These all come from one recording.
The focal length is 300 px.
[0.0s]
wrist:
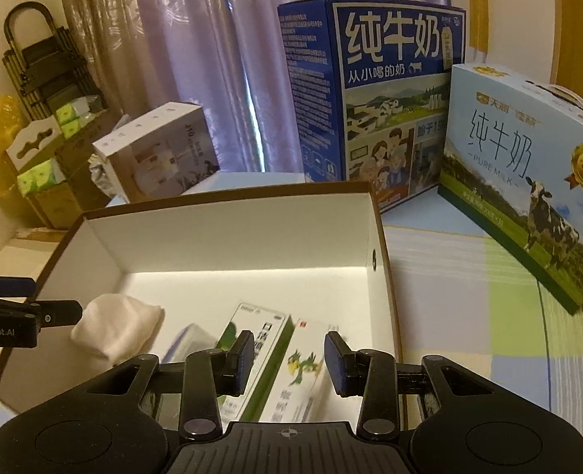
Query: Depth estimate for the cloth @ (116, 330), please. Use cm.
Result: It's roughly 29 cm from the lens.
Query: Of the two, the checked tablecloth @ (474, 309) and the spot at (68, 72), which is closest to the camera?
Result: The checked tablecloth @ (474, 309) sits closer.
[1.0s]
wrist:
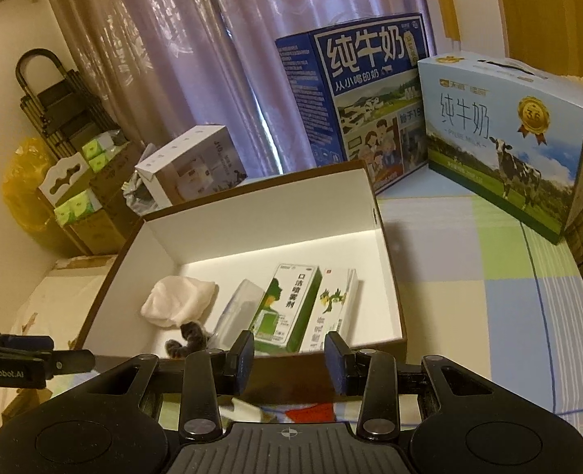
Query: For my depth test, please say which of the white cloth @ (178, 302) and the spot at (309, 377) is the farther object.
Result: The white cloth @ (178, 302), by depth.
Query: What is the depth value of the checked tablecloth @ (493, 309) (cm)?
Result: Roughly 29 cm from the viewpoint.
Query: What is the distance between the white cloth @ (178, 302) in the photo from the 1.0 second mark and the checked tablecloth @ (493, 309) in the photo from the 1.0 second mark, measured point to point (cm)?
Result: Looks like 41 cm.
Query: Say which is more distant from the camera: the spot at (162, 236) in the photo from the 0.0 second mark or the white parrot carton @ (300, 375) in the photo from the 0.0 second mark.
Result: My answer is the spot at (162, 236) in the photo from the 0.0 second mark.
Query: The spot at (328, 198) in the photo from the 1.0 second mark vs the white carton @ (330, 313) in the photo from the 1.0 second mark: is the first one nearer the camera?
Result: No.
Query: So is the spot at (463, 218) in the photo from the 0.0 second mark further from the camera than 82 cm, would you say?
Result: No.
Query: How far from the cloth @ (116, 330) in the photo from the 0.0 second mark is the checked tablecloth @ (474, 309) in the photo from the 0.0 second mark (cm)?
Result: 40 cm or so.
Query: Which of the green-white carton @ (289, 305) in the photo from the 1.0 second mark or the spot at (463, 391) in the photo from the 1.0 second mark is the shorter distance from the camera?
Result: The closer one is the spot at (463, 391) in the photo from the 1.0 second mark.
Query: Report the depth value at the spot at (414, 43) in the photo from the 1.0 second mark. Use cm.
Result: I'd say 39 cm.
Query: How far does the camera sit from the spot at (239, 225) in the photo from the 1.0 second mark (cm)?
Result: That's 45 cm.
